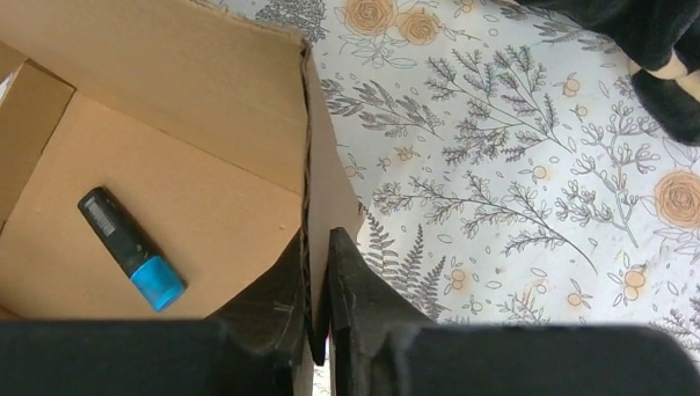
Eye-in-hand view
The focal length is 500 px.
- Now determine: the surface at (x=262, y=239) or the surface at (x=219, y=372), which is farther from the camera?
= surface at (x=262, y=239)
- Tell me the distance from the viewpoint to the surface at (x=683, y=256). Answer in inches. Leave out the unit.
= 14
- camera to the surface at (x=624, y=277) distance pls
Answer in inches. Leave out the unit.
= 14
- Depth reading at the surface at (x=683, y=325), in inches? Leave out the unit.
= 14
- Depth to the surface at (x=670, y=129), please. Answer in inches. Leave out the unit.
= 14
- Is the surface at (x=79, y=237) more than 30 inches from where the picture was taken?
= no
